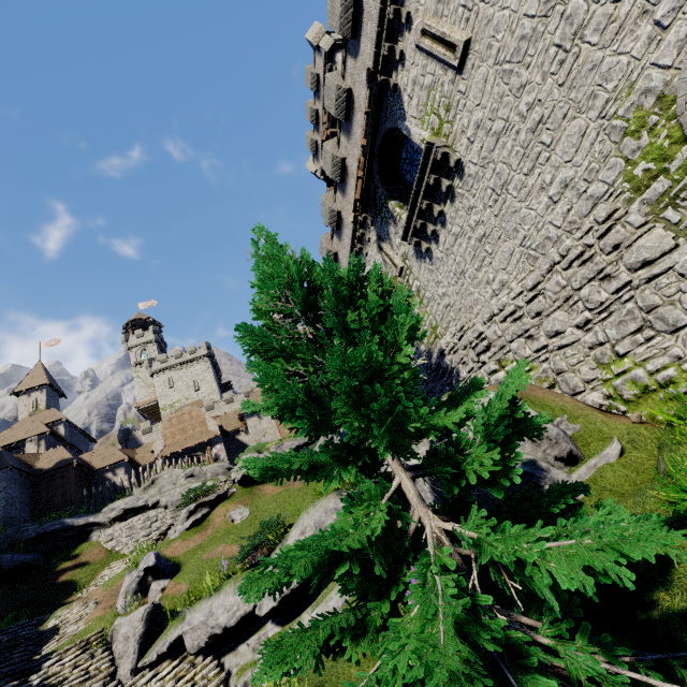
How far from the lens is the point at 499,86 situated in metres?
9.52

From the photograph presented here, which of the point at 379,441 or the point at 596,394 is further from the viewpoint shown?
the point at 596,394

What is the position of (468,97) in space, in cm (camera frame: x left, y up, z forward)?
(-383, 754, 1051)

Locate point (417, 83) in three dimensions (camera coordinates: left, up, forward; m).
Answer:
(-2.61, 9.25, 12.21)

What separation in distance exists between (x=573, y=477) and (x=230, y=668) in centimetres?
1051

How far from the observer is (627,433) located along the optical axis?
7285 millimetres

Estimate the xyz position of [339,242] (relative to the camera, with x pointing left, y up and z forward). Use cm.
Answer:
(24, 640, 2166)

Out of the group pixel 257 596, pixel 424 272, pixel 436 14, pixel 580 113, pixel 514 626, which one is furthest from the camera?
pixel 424 272

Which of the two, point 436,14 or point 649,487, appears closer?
point 649,487

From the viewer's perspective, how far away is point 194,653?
1014cm

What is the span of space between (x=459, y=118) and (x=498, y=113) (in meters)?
1.57

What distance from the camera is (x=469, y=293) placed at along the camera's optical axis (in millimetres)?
13172

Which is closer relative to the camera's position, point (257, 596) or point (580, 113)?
point (257, 596)

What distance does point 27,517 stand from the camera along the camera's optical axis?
2753 cm

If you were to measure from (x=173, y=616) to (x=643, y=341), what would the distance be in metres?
16.6

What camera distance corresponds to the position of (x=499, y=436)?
3.58 metres

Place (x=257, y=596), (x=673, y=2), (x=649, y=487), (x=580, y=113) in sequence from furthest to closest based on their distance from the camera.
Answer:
(x=580, y=113), (x=673, y=2), (x=649, y=487), (x=257, y=596)

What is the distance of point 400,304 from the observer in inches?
173

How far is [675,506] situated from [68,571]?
28.7m

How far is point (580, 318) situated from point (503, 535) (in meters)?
7.89

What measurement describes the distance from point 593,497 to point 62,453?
40397 mm

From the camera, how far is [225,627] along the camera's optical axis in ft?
31.0

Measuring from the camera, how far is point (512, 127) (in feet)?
31.3
